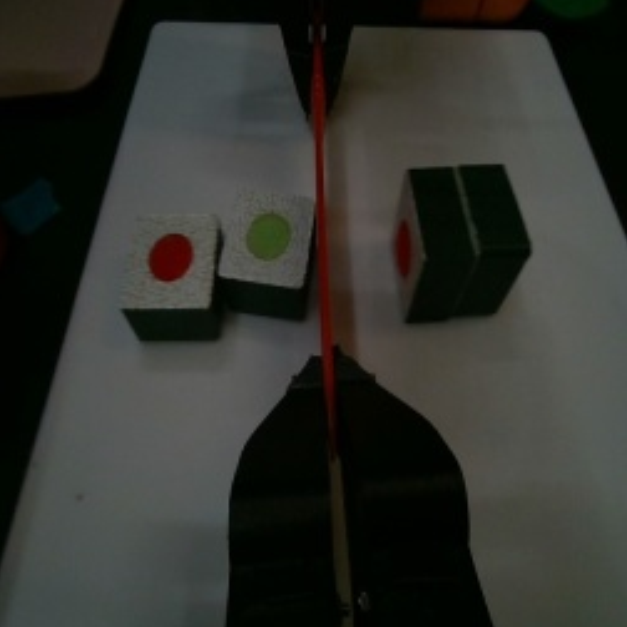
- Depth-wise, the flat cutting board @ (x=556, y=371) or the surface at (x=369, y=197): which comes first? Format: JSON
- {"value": "flat cutting board @ (x=556, y=371)"}
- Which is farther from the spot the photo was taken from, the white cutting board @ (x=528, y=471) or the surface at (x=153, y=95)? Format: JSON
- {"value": "surface at (x=153, y=95)"}
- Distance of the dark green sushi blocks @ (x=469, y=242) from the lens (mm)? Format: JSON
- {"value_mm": 138}
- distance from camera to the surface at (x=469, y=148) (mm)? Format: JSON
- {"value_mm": 195}
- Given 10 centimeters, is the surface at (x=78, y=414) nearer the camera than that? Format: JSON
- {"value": false}
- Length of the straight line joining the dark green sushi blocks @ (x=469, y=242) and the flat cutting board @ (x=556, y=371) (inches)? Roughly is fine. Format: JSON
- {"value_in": 2}
